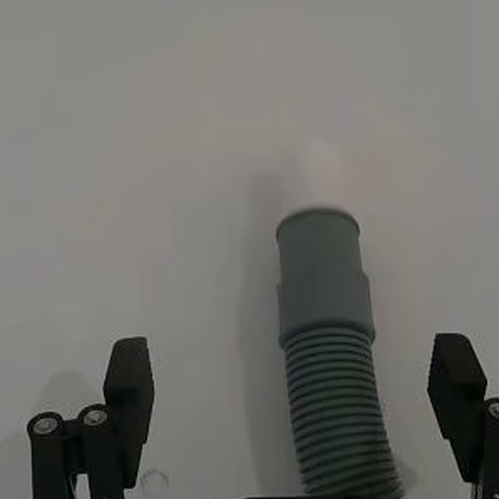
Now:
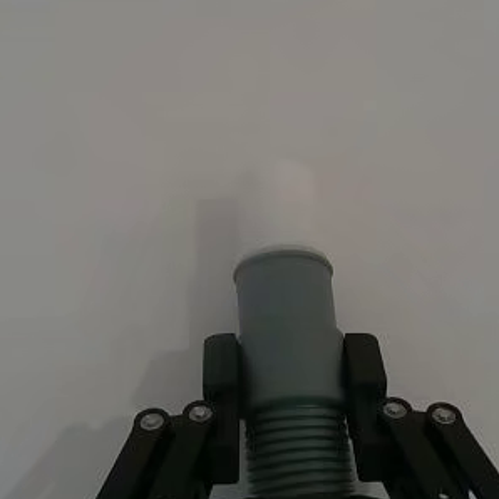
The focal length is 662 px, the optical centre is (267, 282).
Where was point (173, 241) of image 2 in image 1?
[266, 201]
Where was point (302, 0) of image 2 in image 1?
[387, 13]
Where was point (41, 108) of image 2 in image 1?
[160, 89]
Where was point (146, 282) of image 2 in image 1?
[242, 232]
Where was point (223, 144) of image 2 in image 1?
[313, 126]
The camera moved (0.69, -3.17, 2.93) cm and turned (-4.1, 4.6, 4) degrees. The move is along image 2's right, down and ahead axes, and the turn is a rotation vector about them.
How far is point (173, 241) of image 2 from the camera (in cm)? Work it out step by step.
Match in image 1: (266, 201)
Lens distortion: small
With the camera's turn undone = (266, 201) rotated by (4.1, -4.6, -4) degrees = (205, 154)
Parallax in y = 154 - 241 = -87 px
Pixels from centre = 154 - 282 = -128 px
Depth = (focal length * move down - pixels from centre * move ahead) / parallax = (662 * (-3.17) - (-128) * 2.93) / (-87) = (-2098.54 - (-375.04)) / (-87) = -1723.5 / (-87) = 19.8 cm
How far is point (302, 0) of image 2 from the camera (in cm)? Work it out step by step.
Match in image 1: (387, 13)
Lens distortion: small
With the camera's turn undone = (387, 13) rotated by (4.1, -4.6, -4) degrees = (315, -47)
Parallax in y = -47 - 0 = -47 px
Pixels from centre = -47 - 282 = -329 px
Depth = (focal length * move down - pixels from centre * move ahead) / parallax = (662 * (-3.17) - (-329) * 2.93) / (-47) = (-2098.54 - (-963.97)) / (-47) = -1134.57 / (-47) = 24.1 cm
